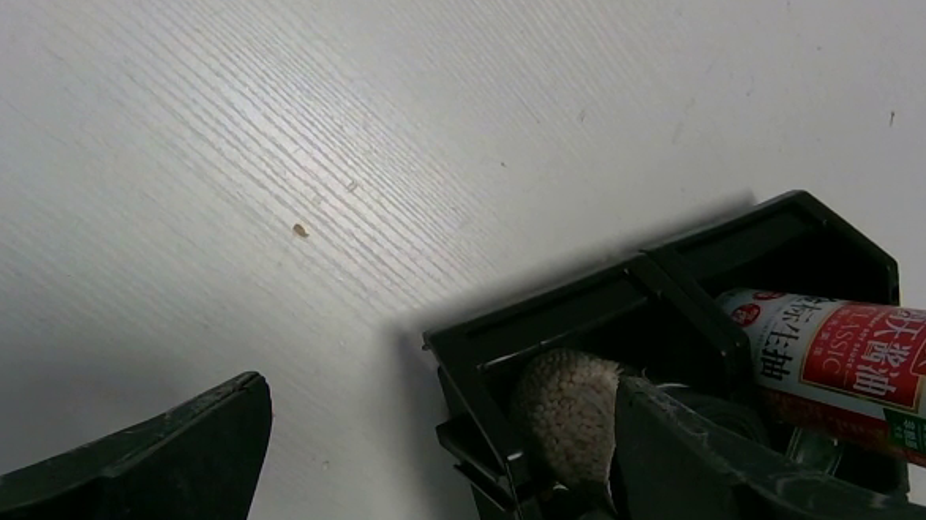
So is the red label at pixel 869,351 left of the fingers, or right of them? Use a full sentence.
In the photo, the red label at pixel 869,351 is found to the right of the gripper.
If we only count the gripper's forward direction, how far is the red label at pixel 869,351 from the fingertips? Use inches. Use a full sentence.
The along-axis distance from the fingertips to the red label at pixel 869,351 works out to 3 inches.
